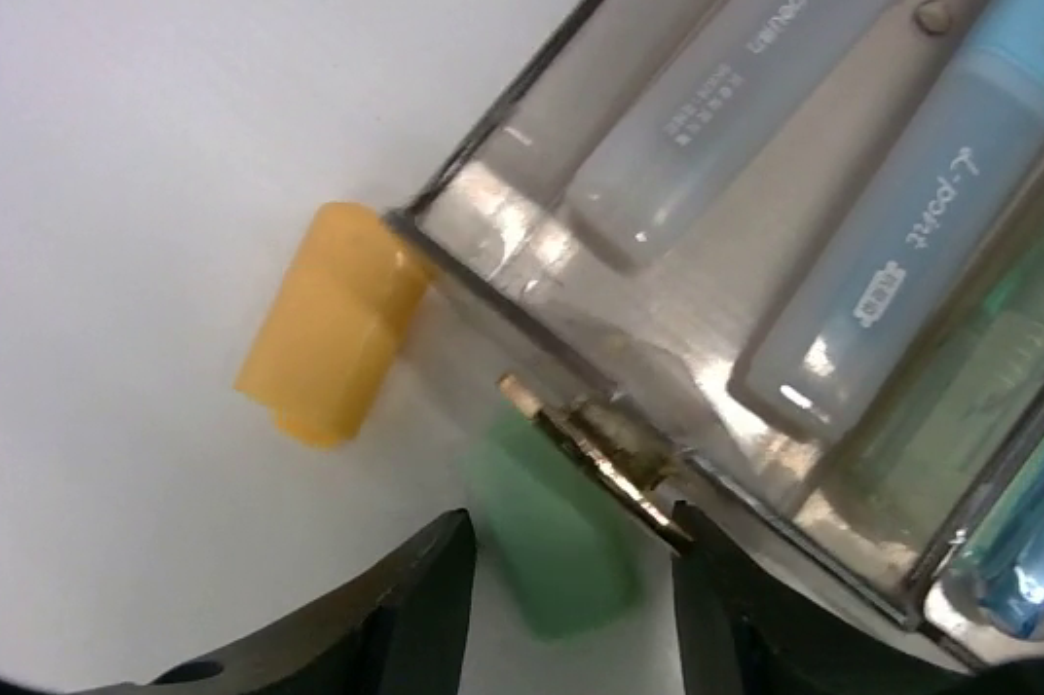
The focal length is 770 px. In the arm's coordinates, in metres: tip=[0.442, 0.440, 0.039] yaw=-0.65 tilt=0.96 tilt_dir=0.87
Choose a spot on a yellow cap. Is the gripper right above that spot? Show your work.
Yellow cap: pixel (324, 351)
Where the gripper would land: (570, 525)
Gap right in the image ~ -0.043 m
Gap up in the image ~ 0.030 m
Image right, in the arm's axes = (cos(yaw), sin(yaw)) = (cos(-0.65), sin(-0.65)) = (0.796, -0.605)
Image up, in the arm's axes = (-sin(yaw), cos(yaw)) = (0.605, 0.796)
Move = gap right * image right + gap up * image up = -0.043 * (0.796, -0.605) + 0.030 * (0.605, 0.796) = (-0.016, 0.050) m
Target = tip + move = (0.442, 0.440) + (-0.016, 0.050) = (0.426, 0.490) m
Distance to move = sqrt((-0.016)**2 + 0.050**2) = 0.052 m
Lined up (within 0.02 m)? 0.052 >= 0.02, so no
